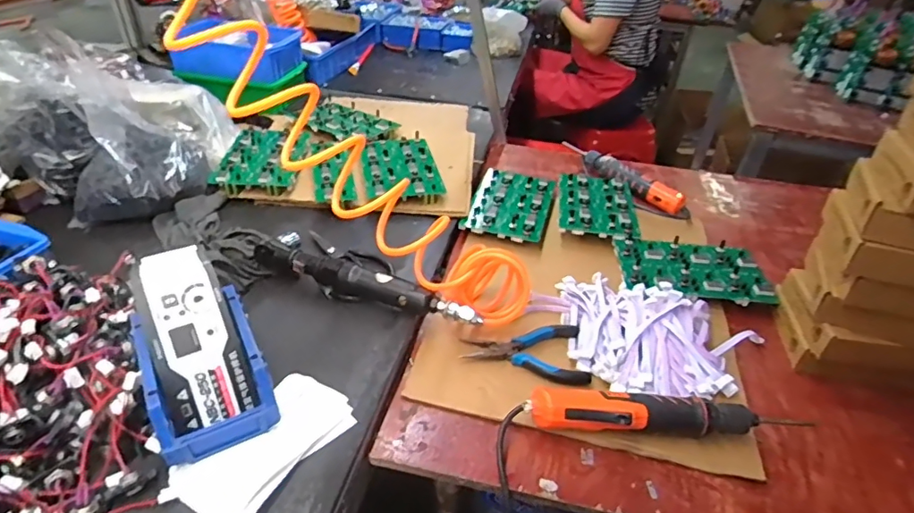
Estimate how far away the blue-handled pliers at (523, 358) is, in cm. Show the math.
Edge pixels: (462, 339), (591, 380)
True size across the view ~ 16.5 cm
Size in pixels = sqrt((591 - 462)**2 + (380 - 339)**2) = 135 px
Focal length ~ 520 px
Distance = focal length * true size / size in pixels = 520 * 16.5 / 135 = 63.6 cm
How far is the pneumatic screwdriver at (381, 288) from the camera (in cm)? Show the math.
Edge pixels: (253, 253), (480, 317)
True size across the view ~ 29.8 cm
Size in pixels = sqrt((480 - 253)**2 + (317 - 253)**2) = 236 px
Distance = focal length * true size / size in pixels = 520 * 29.8 / 236 = 65.7 cm
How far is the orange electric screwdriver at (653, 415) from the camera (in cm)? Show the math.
Edge pixels: (528, 406), (814, 424)
True size across the view ~ 30.3 cm
Size in pixels = sqrt((814 - 528)**2 + (424 - 406)**2) = 287 px
Distance = focal length * true size / size in pixels = 520 * 30.3 / 287 = 54.9 cm
